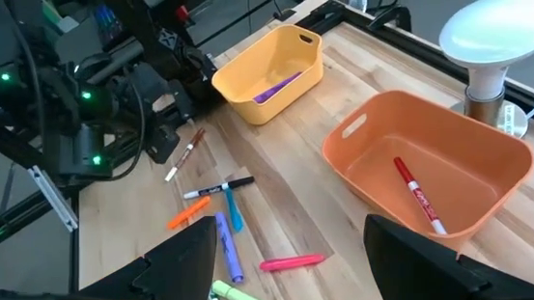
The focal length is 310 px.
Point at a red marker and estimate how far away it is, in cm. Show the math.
Pixel: (276, 264)
Edge pixels: (260, 266), (325, 258)
Size in the image = √((325 - 260)² + (266 - 258)²) = 65 px
True size ≈ 8.8 cm
Depth = focal length × true size / size in the image = 310 × 8.8 / 65 = 42.0 cm
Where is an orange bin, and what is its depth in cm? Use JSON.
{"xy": [283, 56], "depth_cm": 67.6}
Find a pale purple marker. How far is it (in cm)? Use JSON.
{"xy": [234, 265], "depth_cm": 43.6}
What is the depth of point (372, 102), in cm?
43.4
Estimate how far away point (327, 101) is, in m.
0.578
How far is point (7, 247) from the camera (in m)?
2.238
